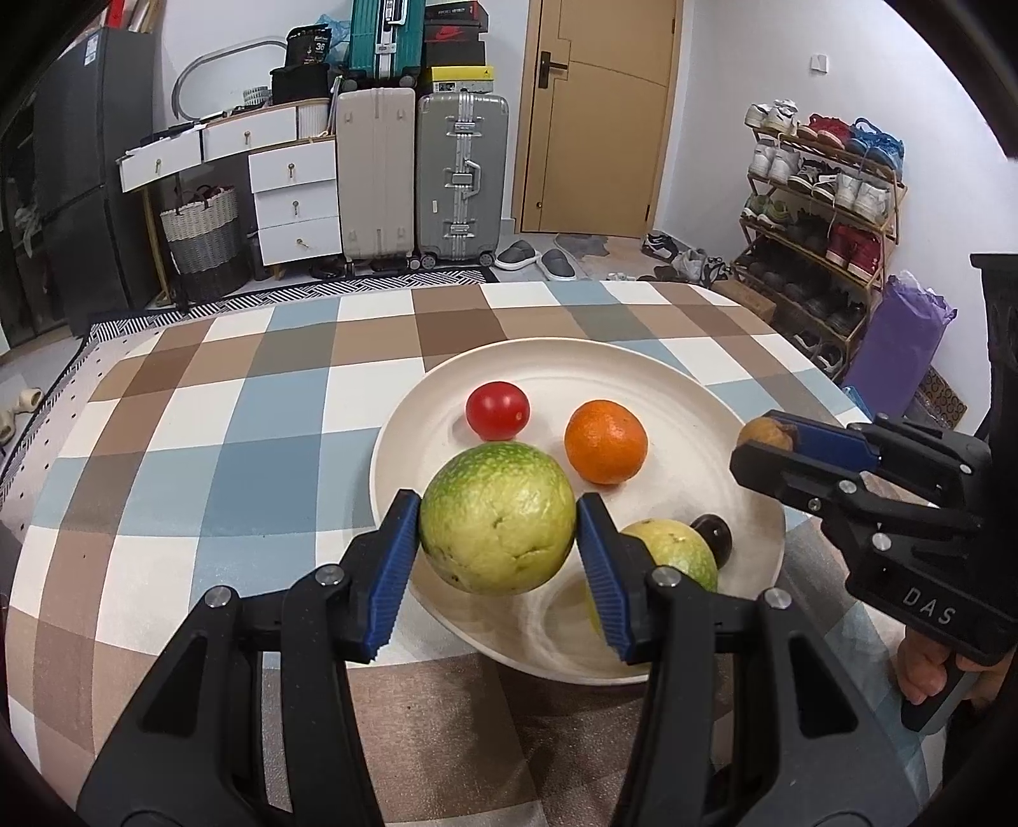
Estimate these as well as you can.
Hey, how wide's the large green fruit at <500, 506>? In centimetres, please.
About 4.5 cm.
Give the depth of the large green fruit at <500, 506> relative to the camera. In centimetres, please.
About 10.0 cm.
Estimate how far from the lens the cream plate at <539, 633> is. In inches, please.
About 5.0 in.
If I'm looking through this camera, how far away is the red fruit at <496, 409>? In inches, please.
About 7.5 in.
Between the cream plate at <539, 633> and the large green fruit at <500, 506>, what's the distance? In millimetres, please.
About 68 mm.
